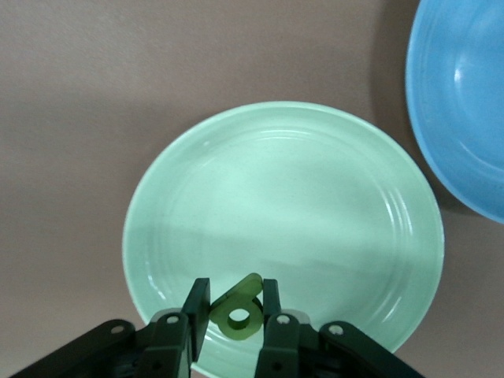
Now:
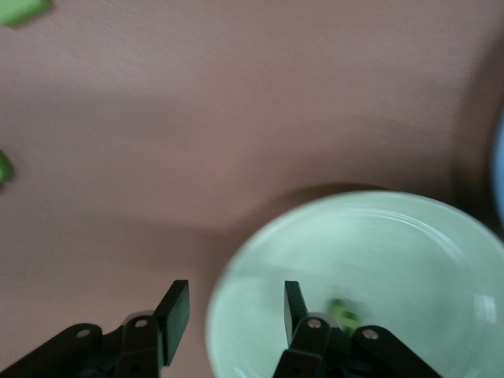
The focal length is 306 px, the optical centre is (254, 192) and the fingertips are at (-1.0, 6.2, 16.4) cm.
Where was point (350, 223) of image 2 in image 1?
[270, 148]
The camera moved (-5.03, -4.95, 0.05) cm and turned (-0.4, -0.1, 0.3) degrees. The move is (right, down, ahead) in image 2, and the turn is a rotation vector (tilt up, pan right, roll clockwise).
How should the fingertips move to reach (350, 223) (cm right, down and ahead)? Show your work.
Match in image 1: (270, 148)
Lens distortion: small
Without the rotation = (270, 148) rotated by (0.4, 0.1, -0.3) degrees = (270, 146)
Shift in x = 270 - 350 = -80 px
Pixels from centre = 270 - 254 = 16 px
Depth = (focal length × move right - pixels from centre × move ahead) / shift = (306 × (-5.03) - 16 × 0.05) / (-80) = (-1539.18 - 0.8) / (-80) = -1539.98 / (-80) = 19.2 cm
Right of the camera = (x - centre x) × depth / focal length = (350 - 254) × 19.2 / 306 = 6.0 cm
Down from the camera = (y - centre y) × depth / focal length = (223 - 192) × 19.2 / 306 = 1.9 cm
Offset = (right, down, depth) - fingertips = (6.0, 1.9, 19.2) - (-1.0, 6.2, 16.4) = (7.0, -4.3, 2.8) cm
Between the fingers? no
